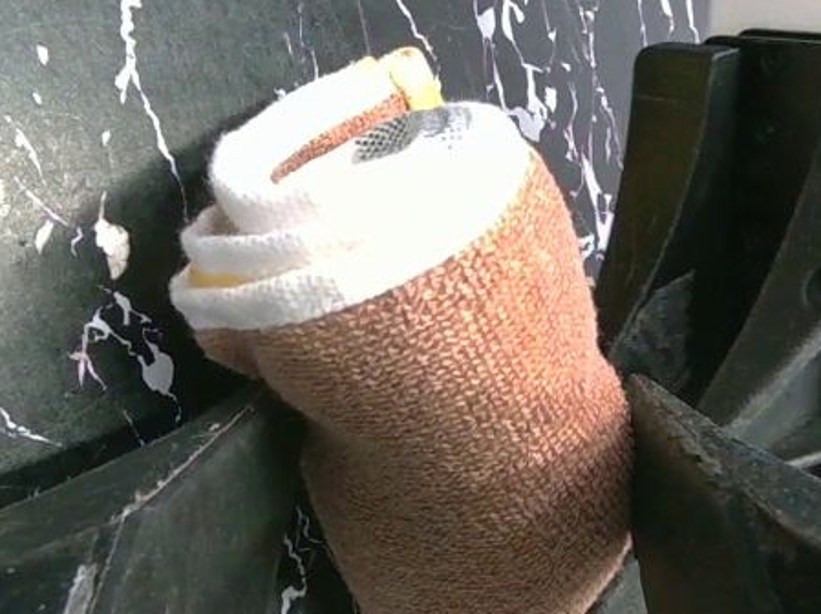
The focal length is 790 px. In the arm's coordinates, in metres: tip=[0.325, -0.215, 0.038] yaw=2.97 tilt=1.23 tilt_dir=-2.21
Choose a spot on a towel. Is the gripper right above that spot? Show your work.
Towel: pixel (383, 285)
Going straight down, the gripper lands at: (351, 397)
Gap right in the picture ≈ -0.045 m (measured parallel to the ground, though from here the point appears right of the landing spot)
Gap up in the picture ≈ 0.014 m
Picture right, in the arm's axes = (cos(yaw), sin(yaw)) = (cos(2.97), sin(2.97)) = (-0.985, 0.171)
Picture up, in the arm's axes = (-sin(yaw), cos(yaw)) = (-0.171, -0.985)
Move = gap right · picture right + gap up · picture up = -0.045 · (-0.985, 0.171) + 0.014 · (-0.171, -0.985) = (0.042, -0.021) m
New position = tip + move = (0.325, -0.215) + (0.042, -0.021) = (0.367, -0.236) m
Distance to move = √(0.042² + (-0.021)²) = 0.047 m
Lined up (within 0.02 m)? 0.047 ≥ 0.02, so no
